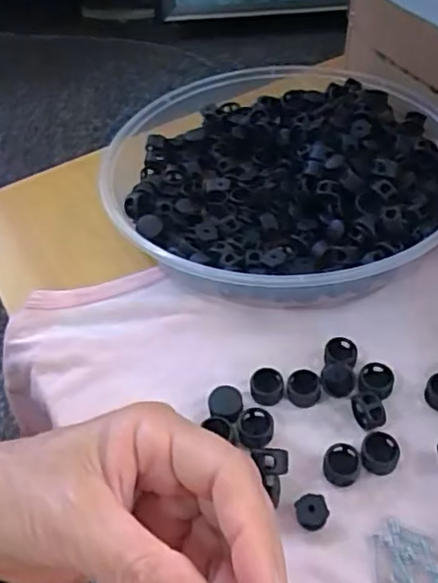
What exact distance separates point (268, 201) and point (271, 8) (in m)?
1.349

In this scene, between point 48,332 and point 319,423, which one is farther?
point 48,332

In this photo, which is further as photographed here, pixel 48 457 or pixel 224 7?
pixel 224 7

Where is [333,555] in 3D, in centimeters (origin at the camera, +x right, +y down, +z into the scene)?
(4.8, 11.0, 25.9)

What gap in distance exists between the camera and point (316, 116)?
396mm

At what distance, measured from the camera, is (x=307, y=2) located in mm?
1513

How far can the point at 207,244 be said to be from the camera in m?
0.359

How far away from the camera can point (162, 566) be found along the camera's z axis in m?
0.191

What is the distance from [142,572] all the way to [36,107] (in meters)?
1.477

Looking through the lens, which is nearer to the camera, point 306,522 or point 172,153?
point 306,522

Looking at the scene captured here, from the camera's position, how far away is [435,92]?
410 mm

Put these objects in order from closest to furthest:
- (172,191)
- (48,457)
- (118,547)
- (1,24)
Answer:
(118,547)
(48,457)
(172,191)
(1,24)

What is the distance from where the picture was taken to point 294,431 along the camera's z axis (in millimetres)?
300

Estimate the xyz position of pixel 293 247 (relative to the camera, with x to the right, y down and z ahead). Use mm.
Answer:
(45, -27, 361)

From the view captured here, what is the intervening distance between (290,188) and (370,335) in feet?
0.350

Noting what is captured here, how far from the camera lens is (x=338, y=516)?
269 millimetres

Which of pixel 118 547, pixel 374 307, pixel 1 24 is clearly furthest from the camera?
pixel 1 24

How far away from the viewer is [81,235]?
0.413 m

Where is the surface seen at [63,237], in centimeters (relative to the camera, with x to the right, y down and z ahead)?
(-10.6, -3.7, 41.3)

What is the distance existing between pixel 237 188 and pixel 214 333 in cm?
11.6

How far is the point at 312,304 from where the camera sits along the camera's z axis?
0.342 metres

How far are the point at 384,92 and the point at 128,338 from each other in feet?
0.865

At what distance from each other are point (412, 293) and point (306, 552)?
15.7 cm
